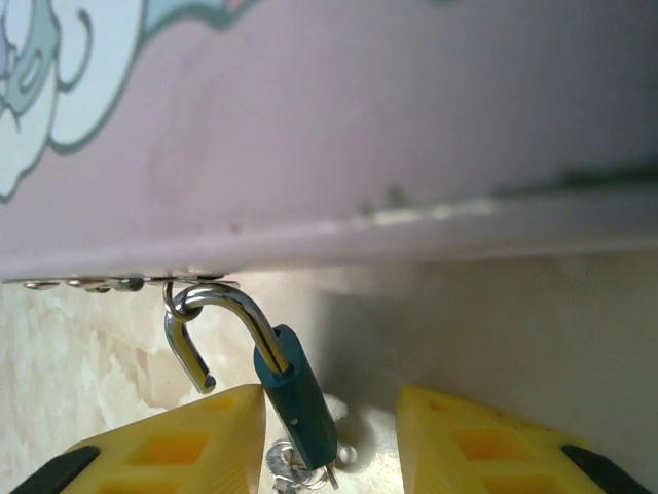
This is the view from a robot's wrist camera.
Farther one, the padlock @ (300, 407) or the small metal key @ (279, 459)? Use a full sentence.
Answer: Comparing how far the padlock @ (300, 407) and the small metal key @ (279, 459) are from the camera, the farther is the small metal key.
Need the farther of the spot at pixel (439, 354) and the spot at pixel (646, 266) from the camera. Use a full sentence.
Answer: Between the spot at pixel (439, 354) and the spot at pixel (646, 266), the one lying at greater depth is the spot at pixel (439, 354).
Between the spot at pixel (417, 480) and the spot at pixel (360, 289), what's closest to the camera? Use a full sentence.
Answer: In this photo, of the spot at pixel (417, 480) and the spot at pixel (360, 289), the one closer to the camera is the spot at pixel (417, 480).
